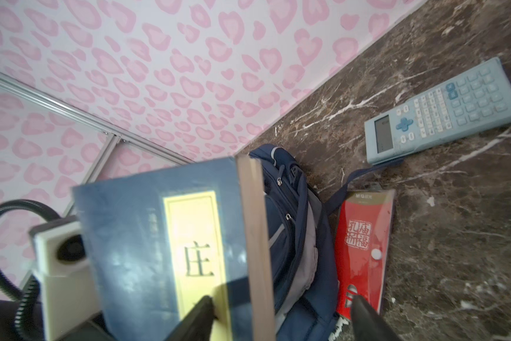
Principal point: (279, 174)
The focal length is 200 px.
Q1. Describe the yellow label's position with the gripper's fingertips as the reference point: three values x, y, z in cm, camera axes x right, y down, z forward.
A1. (-4.5, -3.4, 0.3)

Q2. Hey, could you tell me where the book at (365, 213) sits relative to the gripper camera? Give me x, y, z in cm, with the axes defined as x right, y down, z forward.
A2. (12.6, 5.2, 29.2)

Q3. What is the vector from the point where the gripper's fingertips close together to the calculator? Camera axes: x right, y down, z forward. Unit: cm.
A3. (22.5, -12.9, 13.8)

